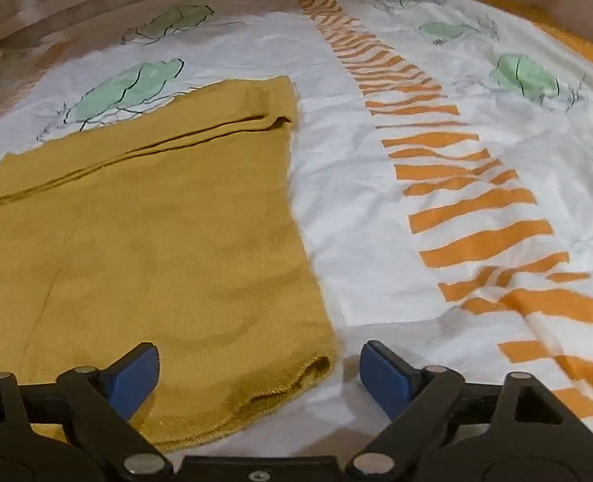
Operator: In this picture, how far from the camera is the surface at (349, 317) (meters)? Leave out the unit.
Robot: 0.198
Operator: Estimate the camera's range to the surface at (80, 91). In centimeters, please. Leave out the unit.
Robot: 68.8
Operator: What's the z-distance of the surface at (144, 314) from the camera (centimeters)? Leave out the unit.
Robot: 21.5
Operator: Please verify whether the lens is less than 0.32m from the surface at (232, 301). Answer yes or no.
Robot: Yes
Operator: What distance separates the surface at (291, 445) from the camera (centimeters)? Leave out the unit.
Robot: 14.6
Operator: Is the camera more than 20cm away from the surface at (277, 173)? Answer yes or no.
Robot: Yes
